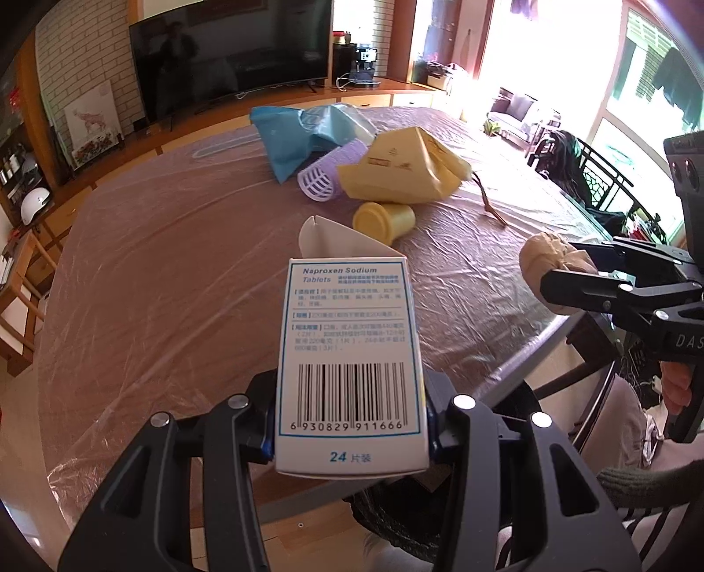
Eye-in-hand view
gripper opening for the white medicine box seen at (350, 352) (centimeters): 4
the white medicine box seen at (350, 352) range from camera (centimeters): 7
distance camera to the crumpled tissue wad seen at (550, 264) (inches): 4
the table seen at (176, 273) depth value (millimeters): 180
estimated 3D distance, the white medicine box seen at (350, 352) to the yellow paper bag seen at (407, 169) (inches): 5
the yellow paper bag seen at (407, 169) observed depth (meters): 0.17
